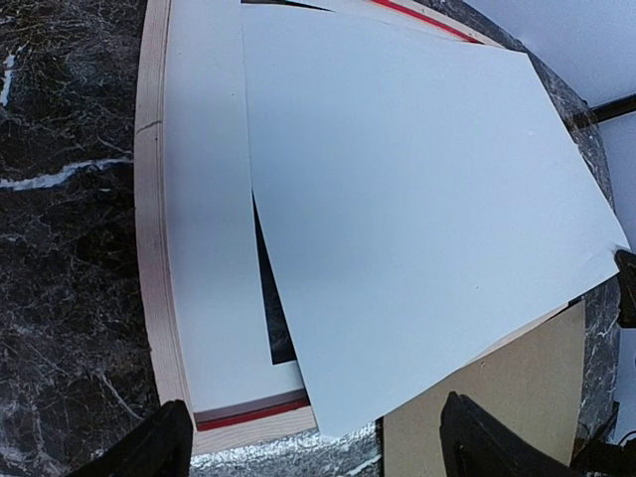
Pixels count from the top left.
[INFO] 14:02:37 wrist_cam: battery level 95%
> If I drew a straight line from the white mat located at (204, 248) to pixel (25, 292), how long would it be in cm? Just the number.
11
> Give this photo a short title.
White sheet over a wooden frame
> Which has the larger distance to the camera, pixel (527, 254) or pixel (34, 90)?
pixel (527, 254)
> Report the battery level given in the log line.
The battery level is 95%.
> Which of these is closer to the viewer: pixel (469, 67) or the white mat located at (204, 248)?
white mat located at (204, 248)
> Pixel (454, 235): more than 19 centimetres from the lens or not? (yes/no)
Yes.
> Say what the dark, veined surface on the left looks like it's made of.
It looks like dark marble with white veins.
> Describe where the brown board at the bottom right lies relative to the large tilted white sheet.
The brown board lies partly under the lower right edge of the white sheet.
